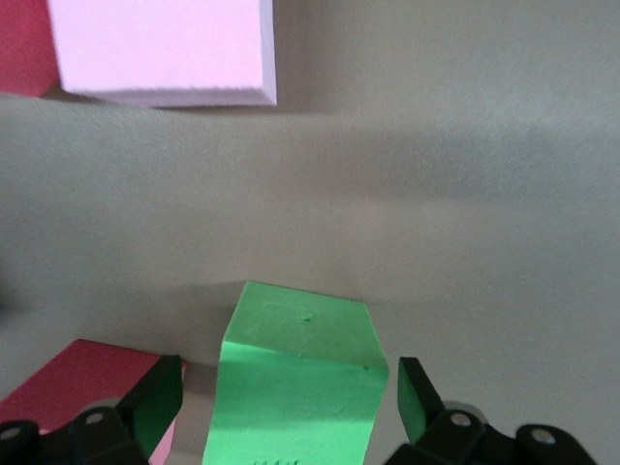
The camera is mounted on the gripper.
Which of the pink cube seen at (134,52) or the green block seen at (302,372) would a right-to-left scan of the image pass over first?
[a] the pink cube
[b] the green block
b
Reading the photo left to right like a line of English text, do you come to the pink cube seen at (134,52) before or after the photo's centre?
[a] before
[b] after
a
